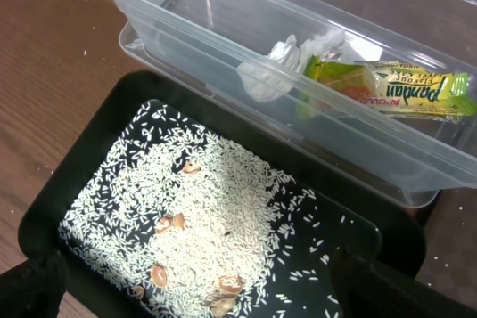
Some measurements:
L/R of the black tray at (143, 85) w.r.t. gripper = left
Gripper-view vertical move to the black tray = up
